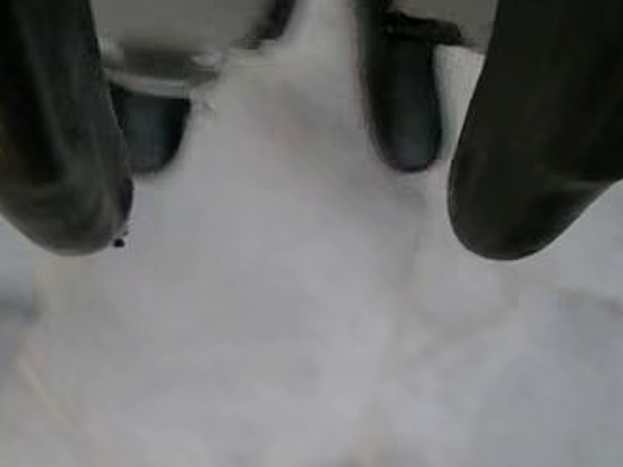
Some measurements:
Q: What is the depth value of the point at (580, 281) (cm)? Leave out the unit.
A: 70.2
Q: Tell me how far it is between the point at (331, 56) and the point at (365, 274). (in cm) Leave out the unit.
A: 18.6
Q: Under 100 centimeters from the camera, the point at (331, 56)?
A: Yes.
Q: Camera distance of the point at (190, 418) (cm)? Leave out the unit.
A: 61.2
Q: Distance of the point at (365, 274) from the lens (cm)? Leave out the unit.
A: 65.1
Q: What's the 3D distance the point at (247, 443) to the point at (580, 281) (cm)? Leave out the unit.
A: 33.7
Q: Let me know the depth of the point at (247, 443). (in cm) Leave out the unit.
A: 62.4
